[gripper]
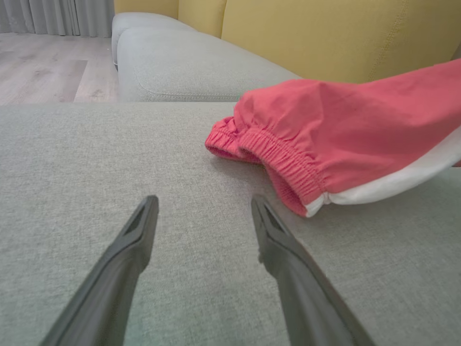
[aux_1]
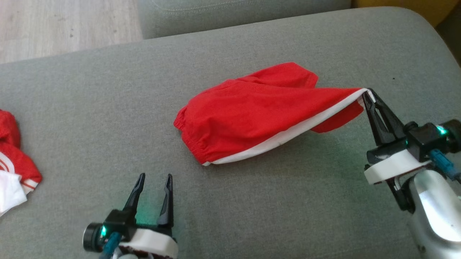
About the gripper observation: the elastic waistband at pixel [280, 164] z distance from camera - 6.5 inches
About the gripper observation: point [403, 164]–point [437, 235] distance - 3.1 inches
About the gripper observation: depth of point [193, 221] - 6.3 inches
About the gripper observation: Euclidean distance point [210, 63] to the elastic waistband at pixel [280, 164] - 23.1 inches
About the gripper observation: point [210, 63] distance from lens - 26.1 inches
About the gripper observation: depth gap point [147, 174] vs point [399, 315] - 1.7 inches
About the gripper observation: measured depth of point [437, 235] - 8.1 inches
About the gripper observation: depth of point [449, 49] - 27.4 inches
